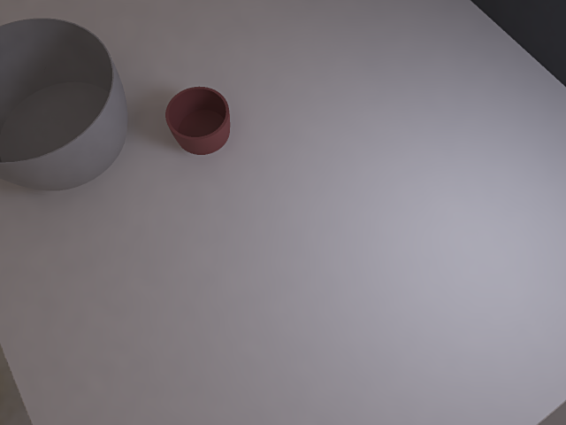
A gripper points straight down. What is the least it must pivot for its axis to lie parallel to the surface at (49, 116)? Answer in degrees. 90 deg
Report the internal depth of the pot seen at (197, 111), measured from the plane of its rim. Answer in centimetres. 5.1cm
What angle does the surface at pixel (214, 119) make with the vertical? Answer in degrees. 90 deg
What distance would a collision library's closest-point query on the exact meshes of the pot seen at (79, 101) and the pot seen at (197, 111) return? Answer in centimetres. 6.1cm
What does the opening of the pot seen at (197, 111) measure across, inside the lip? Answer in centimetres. 9.2cm
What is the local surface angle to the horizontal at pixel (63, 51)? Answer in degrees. 81 deg
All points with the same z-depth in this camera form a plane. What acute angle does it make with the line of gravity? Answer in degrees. 67 deg
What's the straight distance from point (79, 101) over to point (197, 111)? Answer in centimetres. 20.8cm
